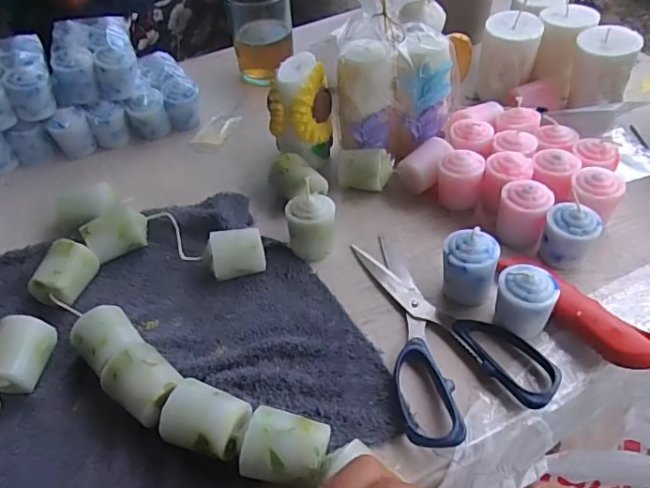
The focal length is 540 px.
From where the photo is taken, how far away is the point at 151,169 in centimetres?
54.0

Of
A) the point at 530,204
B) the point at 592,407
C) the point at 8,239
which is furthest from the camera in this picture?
the point at 8,239

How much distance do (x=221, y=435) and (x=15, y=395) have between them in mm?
156

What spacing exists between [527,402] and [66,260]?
0.341m

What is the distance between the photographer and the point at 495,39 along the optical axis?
532 mm

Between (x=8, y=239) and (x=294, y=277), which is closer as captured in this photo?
(x=294, y=277)

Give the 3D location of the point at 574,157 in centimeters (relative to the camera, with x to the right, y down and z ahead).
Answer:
(20.3, -7.0, 43.6)

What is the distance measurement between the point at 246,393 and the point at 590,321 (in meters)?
0.230

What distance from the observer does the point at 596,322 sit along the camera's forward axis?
0.350 meters

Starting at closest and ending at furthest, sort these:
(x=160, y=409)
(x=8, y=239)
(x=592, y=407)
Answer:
(x=160, y=409)
(x=592, y=407)
(x=8, y=239)

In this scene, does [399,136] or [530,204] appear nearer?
[530,204]

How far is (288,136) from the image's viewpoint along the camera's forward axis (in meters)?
0.494

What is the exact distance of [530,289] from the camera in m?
0.346

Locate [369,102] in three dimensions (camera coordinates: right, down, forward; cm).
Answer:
(3.9, -12.4, 47.1)

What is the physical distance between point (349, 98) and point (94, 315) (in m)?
0.273

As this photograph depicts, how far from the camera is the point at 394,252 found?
434mm

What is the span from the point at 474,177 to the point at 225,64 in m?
0.387

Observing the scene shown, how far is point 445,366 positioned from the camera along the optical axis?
356 millimetres

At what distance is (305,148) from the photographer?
0.498 m

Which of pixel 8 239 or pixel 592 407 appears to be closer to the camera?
pixel 592 407

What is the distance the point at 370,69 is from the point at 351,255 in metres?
0.158

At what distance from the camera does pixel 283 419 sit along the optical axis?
30.2cm

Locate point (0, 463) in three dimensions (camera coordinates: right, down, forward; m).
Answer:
(-0.198, 0.133, 0.327)
